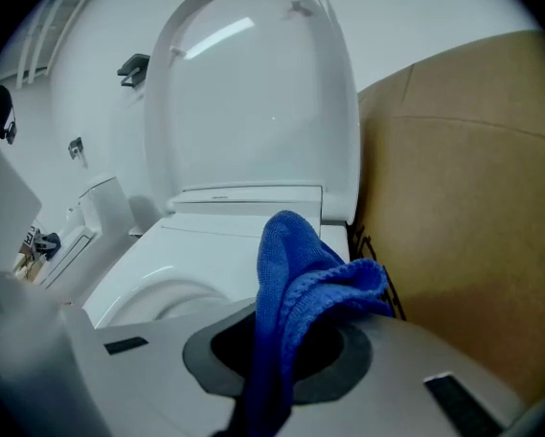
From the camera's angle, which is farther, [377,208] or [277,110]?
[277,110]

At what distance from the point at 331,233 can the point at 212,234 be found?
0.579 feet

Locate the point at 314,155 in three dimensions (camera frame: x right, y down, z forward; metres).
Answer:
(0.061, -0.093, 0.198)

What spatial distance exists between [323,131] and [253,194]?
142mm

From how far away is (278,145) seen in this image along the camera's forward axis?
8.31 inches

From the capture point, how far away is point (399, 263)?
9.5cm

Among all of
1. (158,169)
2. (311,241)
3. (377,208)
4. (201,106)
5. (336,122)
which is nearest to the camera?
(311,241)

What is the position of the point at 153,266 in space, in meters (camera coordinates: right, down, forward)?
(-0.183, 0.072, 0.180)

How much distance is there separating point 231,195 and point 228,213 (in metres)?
0.03

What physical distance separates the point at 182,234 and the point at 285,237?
215 mm

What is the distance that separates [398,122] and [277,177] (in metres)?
0.18

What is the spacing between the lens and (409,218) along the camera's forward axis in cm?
8.8

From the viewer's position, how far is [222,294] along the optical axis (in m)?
0.14

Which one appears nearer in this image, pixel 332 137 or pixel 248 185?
pixel 332 137

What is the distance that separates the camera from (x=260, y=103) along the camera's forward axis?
195 millimetres

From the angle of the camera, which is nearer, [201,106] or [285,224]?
[285,224]

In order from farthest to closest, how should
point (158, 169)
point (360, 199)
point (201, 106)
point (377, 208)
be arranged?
point (158, 169), point (201, 106), point (360, 199), point (377, 208)

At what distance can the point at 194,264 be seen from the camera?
0.17 m

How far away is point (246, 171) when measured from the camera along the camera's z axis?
0.24 metres

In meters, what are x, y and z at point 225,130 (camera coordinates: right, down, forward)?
(-0.083, -0.155, 0.228)

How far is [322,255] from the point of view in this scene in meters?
0.09

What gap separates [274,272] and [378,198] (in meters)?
0.14

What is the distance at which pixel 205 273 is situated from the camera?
161mm
